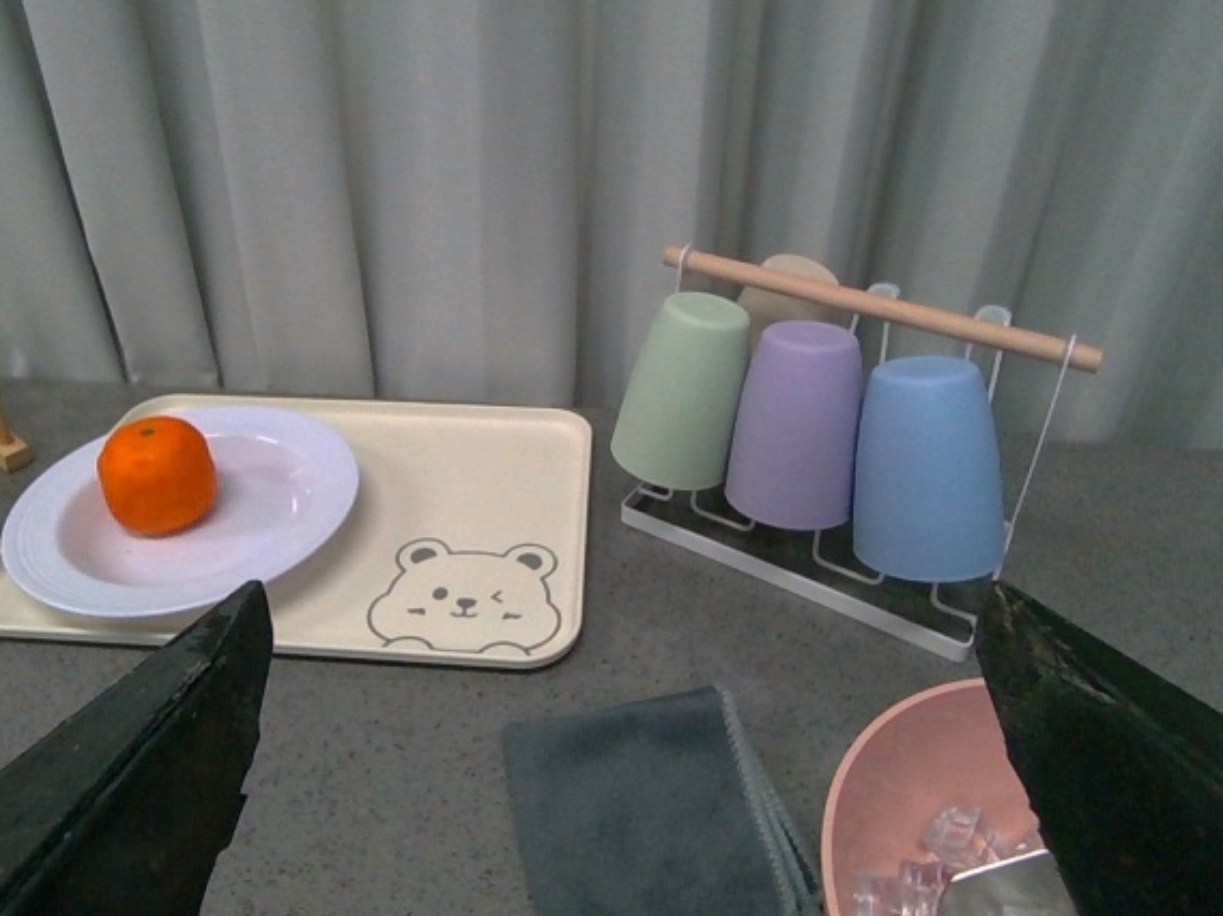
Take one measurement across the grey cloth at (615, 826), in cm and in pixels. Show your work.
True span ≈ 12.1 cm
Endpoints: (518, 845), (776, 797)
Span in pixels = √((776 − 518)² + (845 − 797)²) = 262 px
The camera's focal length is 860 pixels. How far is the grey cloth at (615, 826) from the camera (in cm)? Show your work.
Depth = focal length × true span ÷ span in pixels = 860 × 12.1 ÷ 262 = 39.7 cm
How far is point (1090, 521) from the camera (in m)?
0.606
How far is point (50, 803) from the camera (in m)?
0.066
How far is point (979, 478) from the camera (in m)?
0.442
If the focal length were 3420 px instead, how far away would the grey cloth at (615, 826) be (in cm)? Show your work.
Depth = focal length × true span ÷ span in pixels = 3420 × 12.1 ÷ 262 = 157.9 cm
